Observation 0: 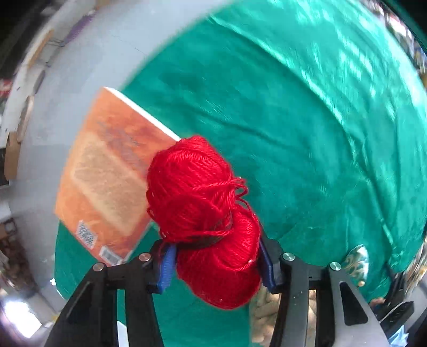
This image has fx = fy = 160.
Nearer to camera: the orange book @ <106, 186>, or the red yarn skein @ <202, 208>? The red yarn skein.
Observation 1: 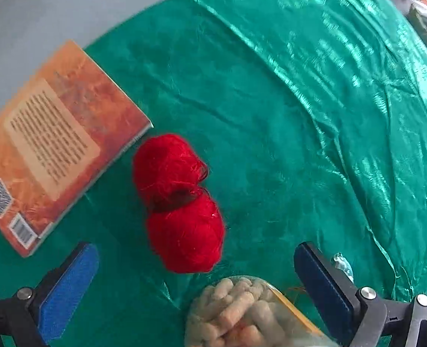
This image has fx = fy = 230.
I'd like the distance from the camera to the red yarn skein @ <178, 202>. 0.178 m.
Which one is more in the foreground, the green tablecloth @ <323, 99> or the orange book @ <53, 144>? The orange book.
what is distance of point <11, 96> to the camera 0.218 m.
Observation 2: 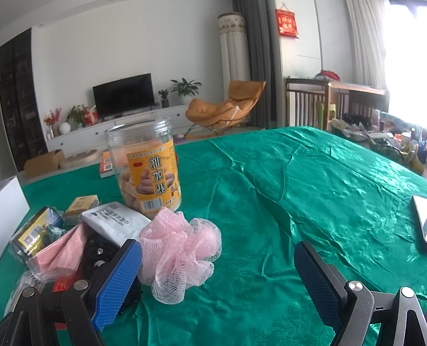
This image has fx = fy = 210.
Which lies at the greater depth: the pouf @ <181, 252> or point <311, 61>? Point <311, 61>.
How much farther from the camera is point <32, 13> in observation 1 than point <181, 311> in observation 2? 0.049 m.
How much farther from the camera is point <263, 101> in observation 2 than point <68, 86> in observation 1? 2.619 m.
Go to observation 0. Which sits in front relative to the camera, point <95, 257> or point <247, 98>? Point <247, 98>.
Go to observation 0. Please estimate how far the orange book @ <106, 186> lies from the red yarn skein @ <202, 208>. 0.145 m.
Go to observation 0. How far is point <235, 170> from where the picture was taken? 0.167 m.
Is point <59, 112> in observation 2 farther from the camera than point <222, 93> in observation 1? Yes.
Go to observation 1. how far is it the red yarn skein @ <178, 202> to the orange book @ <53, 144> 0.145 m.
